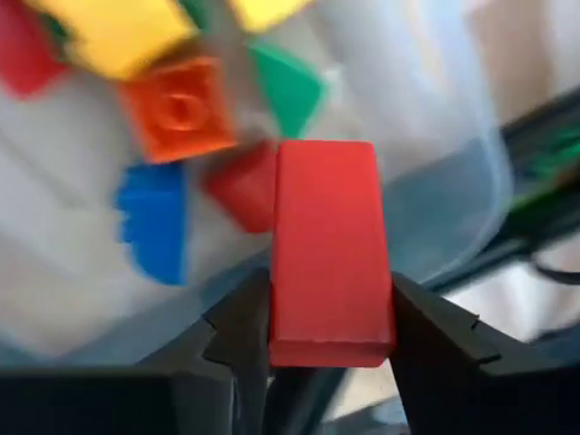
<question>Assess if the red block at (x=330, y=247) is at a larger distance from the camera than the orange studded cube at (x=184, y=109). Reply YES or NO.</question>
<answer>NO.</answer>
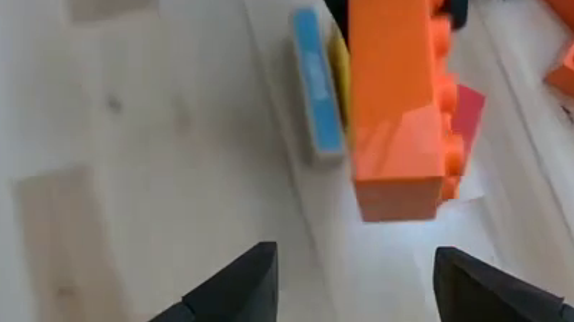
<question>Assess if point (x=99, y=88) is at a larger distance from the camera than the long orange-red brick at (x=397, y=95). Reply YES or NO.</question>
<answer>YES.</answer>
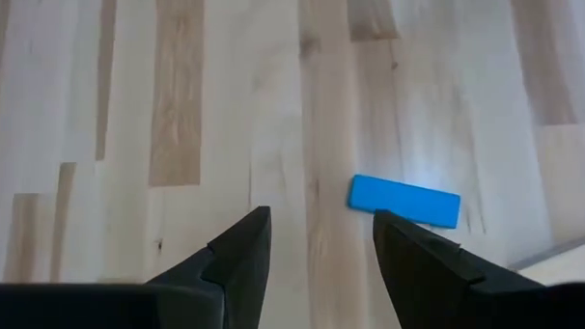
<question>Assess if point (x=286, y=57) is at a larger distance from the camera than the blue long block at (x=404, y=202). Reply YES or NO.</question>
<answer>YES.</answer>
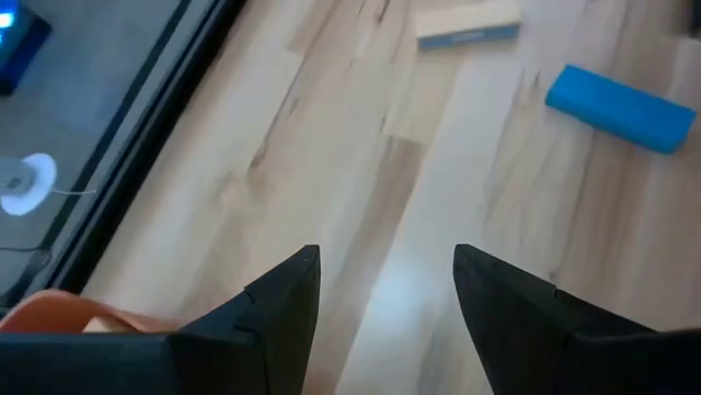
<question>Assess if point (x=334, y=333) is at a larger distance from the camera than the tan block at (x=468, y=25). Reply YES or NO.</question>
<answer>NO.</answer>
